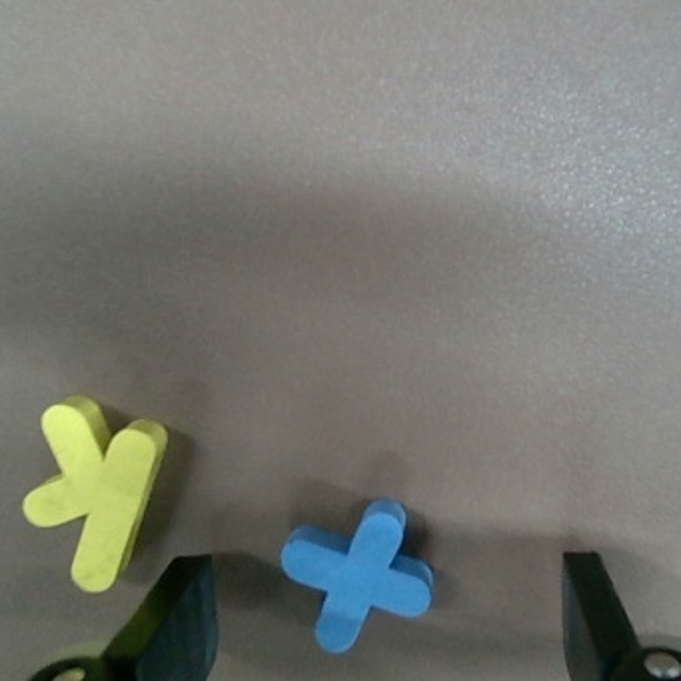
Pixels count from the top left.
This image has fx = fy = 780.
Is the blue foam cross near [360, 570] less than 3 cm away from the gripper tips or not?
Yes

